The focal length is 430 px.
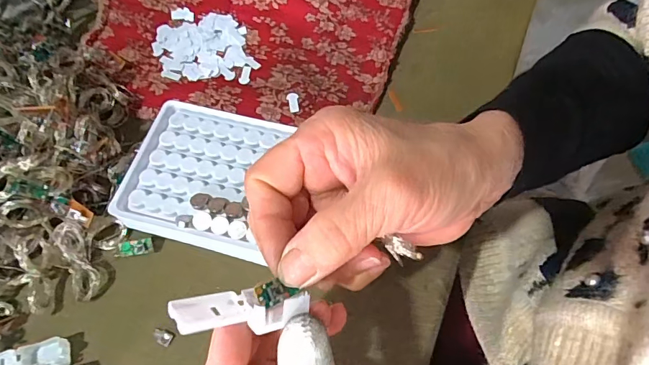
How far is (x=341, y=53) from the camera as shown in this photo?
36.5cm

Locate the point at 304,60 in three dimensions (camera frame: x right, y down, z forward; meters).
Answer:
(-0.017, -0.103, 0.362)

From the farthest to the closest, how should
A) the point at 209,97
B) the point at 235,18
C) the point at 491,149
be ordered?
the point at 235,18, the point at 209,97, the point at 491,149

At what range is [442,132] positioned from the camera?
188 mm

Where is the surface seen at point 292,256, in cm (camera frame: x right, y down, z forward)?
(-1.3, 3.0, 17.4)

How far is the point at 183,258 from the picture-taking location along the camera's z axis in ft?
0.956

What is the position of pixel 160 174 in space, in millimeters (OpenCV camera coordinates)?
(-112, -5, 290)

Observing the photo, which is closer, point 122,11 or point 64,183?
point 64,183

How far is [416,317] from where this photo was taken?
10.84 inches

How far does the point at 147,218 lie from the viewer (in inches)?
11.03

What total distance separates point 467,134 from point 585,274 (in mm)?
111

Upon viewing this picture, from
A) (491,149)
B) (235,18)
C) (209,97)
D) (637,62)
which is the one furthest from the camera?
(235,18)

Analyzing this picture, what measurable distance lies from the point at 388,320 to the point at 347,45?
22.9cm

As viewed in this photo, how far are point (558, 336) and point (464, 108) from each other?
0.213m

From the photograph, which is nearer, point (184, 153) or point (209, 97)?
point (184, 153)

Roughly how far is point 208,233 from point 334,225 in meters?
0.127

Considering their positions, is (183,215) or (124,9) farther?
(124,9)

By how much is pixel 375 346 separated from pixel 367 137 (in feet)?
0.498

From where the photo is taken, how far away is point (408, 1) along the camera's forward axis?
39.4cm

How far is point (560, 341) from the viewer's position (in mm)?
209

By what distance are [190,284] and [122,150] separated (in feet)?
0.388

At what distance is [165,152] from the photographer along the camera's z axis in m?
0.298

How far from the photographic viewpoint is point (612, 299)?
0.206m
